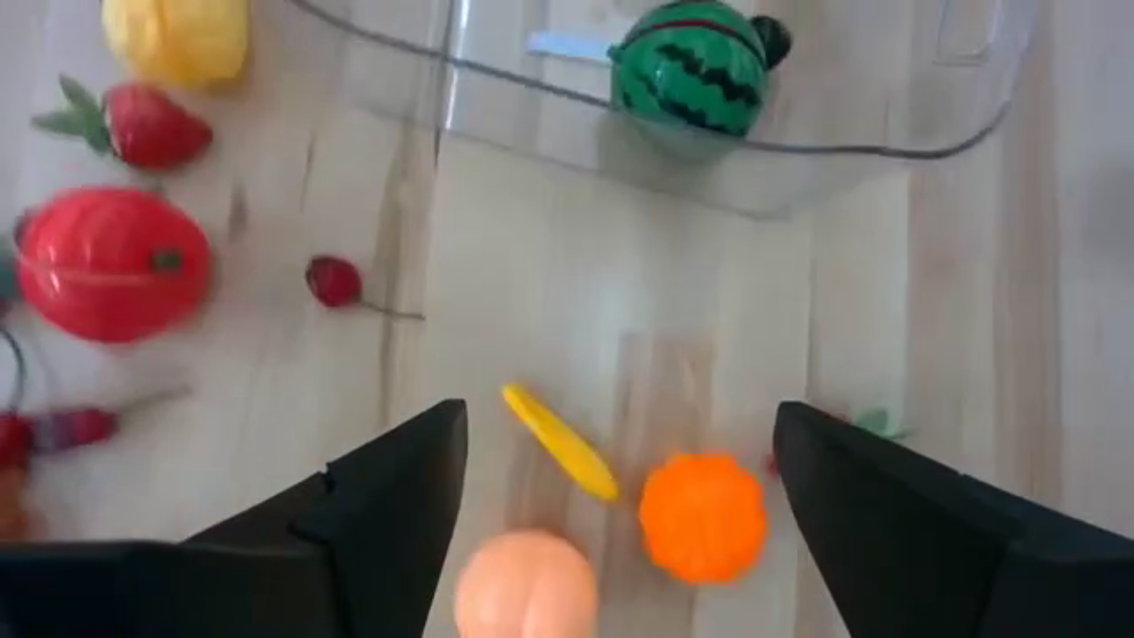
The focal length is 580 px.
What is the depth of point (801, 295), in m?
0.264
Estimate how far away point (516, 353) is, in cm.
25.3
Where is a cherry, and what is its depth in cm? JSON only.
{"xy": [333, 280], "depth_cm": 23.5}
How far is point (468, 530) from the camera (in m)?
0.246
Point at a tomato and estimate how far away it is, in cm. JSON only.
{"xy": [108, 263], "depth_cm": 19.9}
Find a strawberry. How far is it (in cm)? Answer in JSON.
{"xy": [137, 123], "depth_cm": 22.7}
